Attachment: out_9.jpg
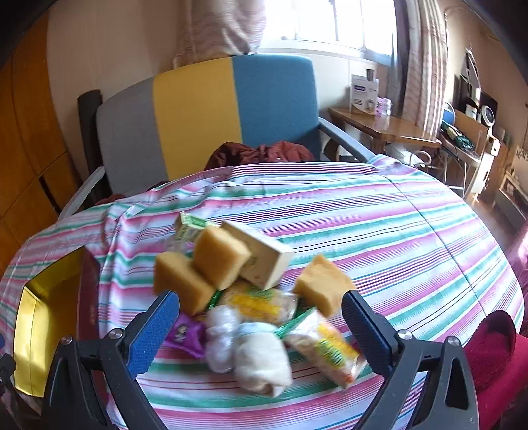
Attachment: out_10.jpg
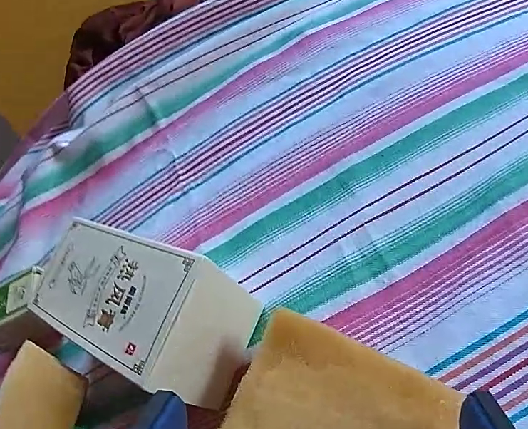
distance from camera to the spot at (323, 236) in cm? Roughly 19.5 centimetres
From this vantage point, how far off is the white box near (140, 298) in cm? Roughly 15.7 centimetres
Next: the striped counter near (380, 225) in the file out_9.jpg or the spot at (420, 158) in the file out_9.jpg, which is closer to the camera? The striped counter near (380, 225) in the file out_9.jpg
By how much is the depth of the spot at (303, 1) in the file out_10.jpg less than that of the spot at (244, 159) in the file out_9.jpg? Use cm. 28.4 centimetres
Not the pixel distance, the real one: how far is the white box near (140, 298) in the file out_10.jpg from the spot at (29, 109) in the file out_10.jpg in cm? Roughly 80.7 centimetres
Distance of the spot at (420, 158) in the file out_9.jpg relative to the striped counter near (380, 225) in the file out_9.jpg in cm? Roughly 83.9 centimetres
